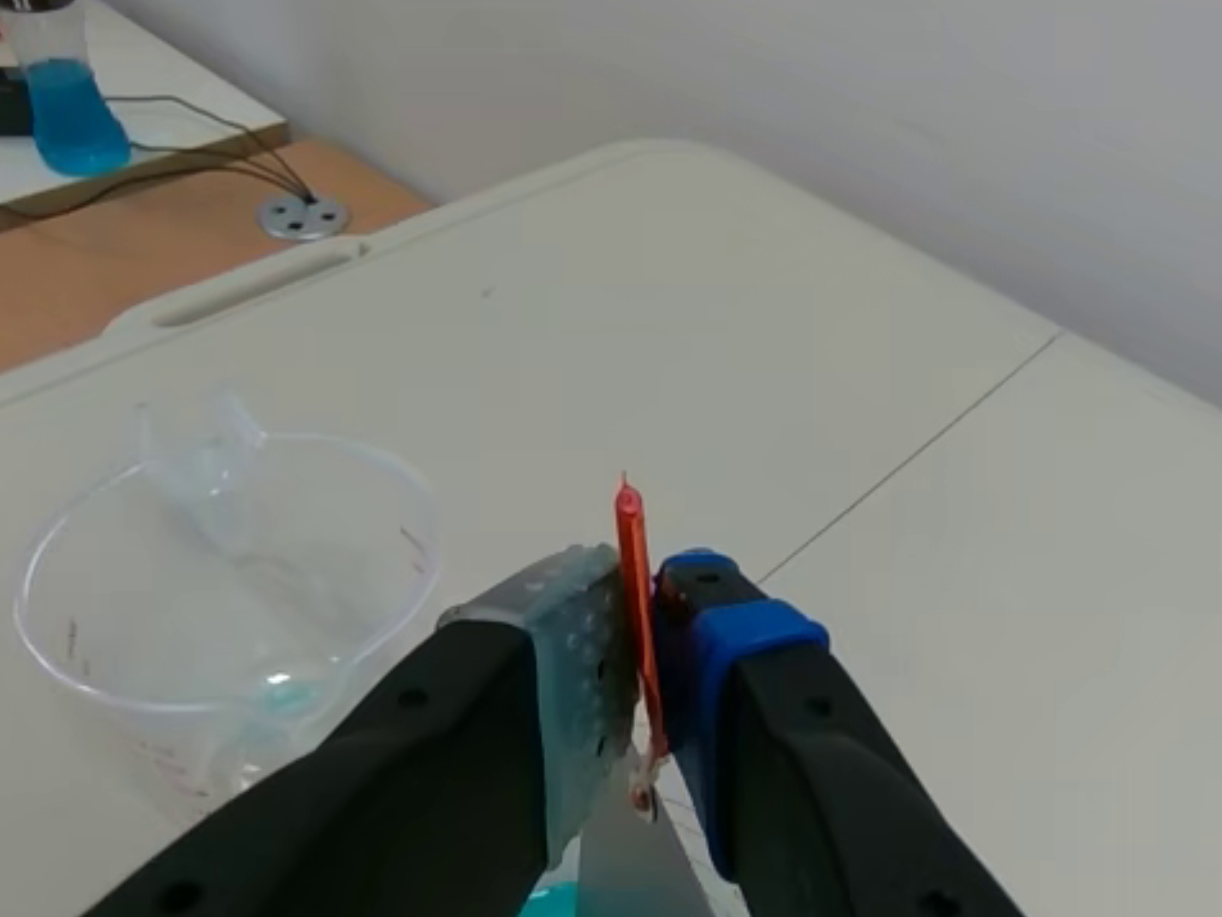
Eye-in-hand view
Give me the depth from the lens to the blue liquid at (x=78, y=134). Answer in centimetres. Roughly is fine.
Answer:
85 centimetres.
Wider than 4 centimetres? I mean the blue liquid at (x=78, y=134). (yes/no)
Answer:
Yes.
